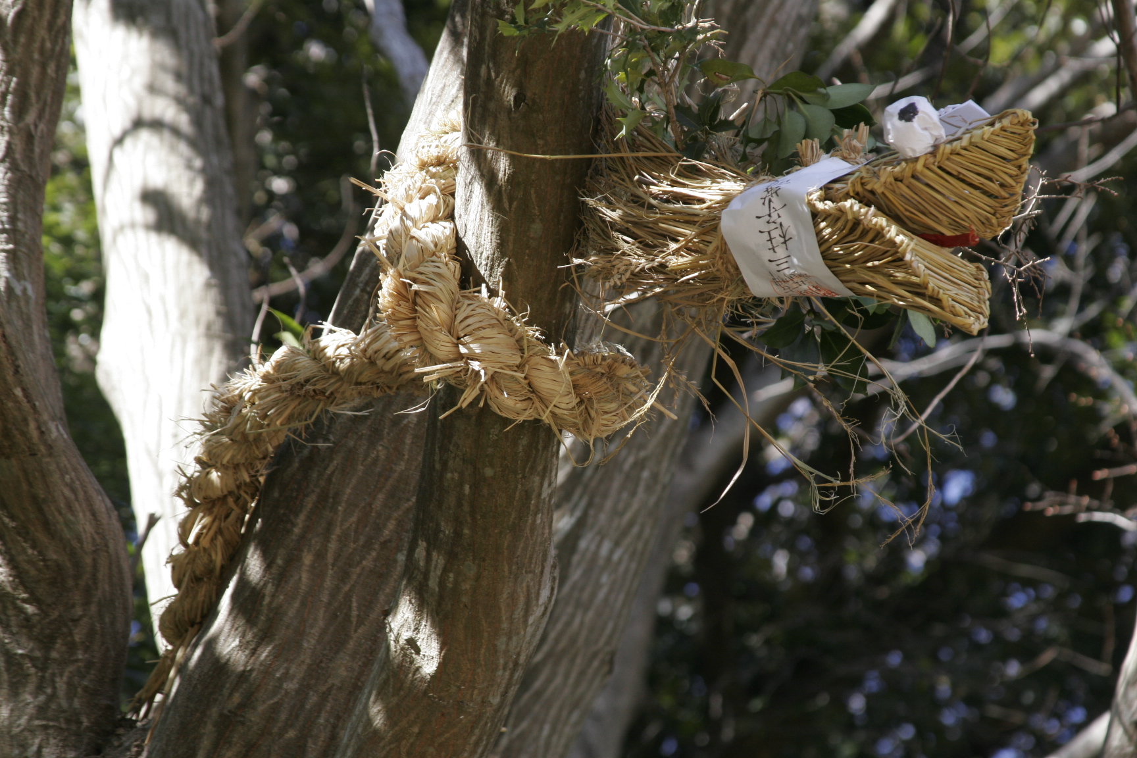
camera depth of the straw snake effigy near [598, 378] (metres): 1.43
est. distance the straw snake effigy near [598, 378] to the white paper wrapping near [782, 235] (metres): 0.29
the white paper wrapping near [782, 235] vs point [471, 258] farther: point [471, 258]
closer to camera (point [446, 451] vs point [356, 432]): point [446, 451]
camera-to-point [600, 220] distance (metres): 1.43
Euclidean point [446, 451]–point [356, 432] (metres): 0.38
